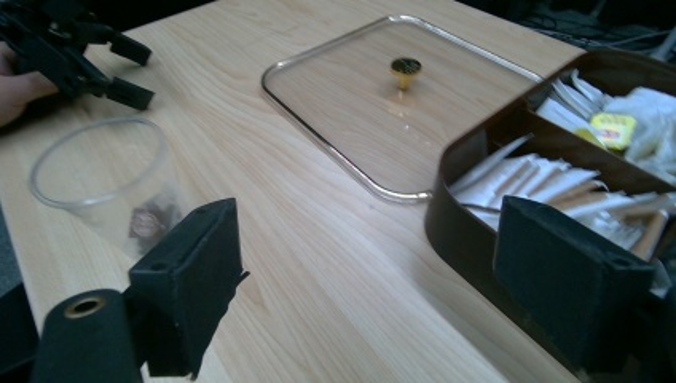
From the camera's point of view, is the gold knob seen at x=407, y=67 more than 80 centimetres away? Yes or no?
No.

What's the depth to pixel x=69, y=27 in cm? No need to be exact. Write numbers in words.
Thirty-three centimetres.

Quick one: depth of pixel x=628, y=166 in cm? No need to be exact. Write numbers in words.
Twenty-four centimetres.

